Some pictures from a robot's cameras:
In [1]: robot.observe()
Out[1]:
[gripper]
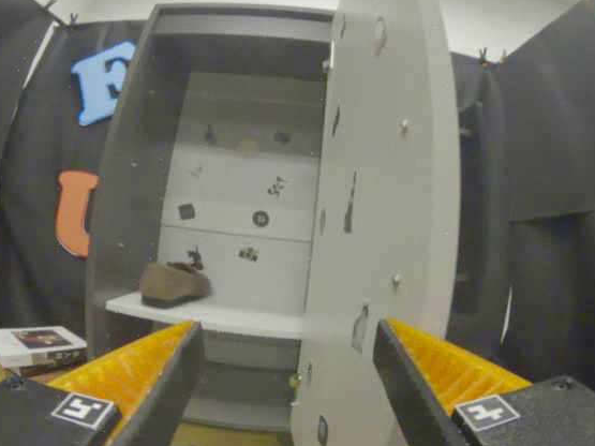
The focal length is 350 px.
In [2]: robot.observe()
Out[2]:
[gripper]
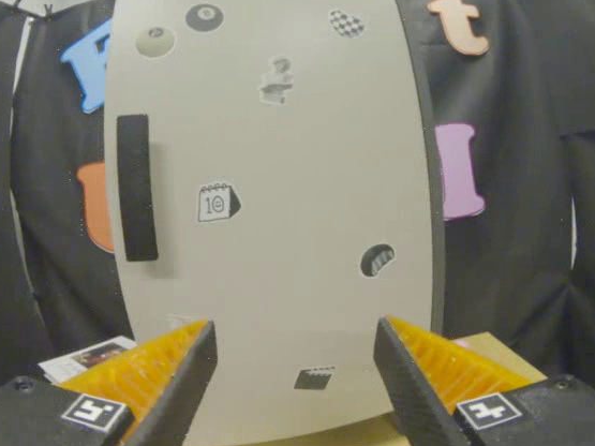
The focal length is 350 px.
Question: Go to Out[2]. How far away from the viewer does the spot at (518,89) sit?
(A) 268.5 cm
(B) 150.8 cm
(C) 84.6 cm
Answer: C

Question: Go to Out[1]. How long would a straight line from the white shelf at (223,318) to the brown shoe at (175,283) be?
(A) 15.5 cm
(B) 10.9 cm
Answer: B

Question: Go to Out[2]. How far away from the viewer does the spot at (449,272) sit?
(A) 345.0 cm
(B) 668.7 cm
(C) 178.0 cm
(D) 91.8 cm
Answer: D

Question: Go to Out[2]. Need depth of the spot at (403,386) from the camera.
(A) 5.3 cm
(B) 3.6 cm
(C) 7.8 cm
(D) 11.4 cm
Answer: D

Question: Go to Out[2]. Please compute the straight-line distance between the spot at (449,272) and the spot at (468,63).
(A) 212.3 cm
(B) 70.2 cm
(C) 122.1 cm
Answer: B

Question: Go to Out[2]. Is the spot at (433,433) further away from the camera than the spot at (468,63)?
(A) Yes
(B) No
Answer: B

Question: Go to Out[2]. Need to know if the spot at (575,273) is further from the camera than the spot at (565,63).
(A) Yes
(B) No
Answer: A

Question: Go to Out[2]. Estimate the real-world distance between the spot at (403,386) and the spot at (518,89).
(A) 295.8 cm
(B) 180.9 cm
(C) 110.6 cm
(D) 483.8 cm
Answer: C

